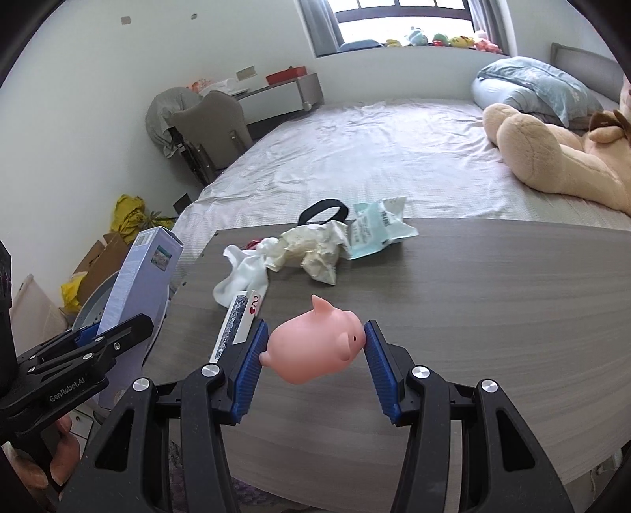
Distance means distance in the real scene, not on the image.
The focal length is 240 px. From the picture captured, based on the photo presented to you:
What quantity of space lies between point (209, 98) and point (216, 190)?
602 millimetres

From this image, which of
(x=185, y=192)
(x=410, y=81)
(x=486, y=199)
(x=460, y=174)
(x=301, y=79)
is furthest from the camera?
(x=185, y=192)

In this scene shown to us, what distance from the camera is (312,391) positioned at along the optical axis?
0.176 metres

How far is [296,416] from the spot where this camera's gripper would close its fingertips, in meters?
0.092

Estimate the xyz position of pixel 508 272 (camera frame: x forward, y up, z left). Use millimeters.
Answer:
(194, -8, -201)

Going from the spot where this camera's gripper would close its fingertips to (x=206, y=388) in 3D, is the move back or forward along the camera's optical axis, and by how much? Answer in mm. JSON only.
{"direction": "back", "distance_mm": 65}

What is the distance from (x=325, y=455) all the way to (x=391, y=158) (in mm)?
694

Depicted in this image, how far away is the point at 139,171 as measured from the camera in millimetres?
1190

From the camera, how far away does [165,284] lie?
168 mm

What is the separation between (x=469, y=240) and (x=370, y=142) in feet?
2.113

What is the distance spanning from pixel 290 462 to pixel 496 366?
0.177m

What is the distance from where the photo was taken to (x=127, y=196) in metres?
1.090

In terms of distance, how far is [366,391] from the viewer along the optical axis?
0.165 metres

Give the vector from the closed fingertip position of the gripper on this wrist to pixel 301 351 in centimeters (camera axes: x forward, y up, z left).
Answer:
(-2.9, -0.1, 0.7)

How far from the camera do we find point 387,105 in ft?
3.754

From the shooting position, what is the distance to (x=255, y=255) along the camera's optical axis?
282 millimetres

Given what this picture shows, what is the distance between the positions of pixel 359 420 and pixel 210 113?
1.374m

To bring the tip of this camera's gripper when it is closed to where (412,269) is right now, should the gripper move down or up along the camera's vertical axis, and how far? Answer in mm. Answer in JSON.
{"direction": "up", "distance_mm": 31}

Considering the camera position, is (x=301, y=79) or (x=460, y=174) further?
(x=301, y=79)

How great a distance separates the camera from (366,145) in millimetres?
733

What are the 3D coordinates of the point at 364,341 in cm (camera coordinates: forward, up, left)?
(10.8, -3.6, -2.3)

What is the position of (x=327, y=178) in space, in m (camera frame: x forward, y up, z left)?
(0.616, 0.227, -0.032)

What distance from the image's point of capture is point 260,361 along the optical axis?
0.101 m

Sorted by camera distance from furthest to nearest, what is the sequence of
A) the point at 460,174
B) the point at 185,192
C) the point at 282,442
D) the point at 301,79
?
the point at 185,192 > the point at 301,79 > the point at 460,174 > the point at 282,442

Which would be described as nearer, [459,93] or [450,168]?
[450,168]

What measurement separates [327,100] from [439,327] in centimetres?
176.3

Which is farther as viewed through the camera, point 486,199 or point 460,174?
point 460,174
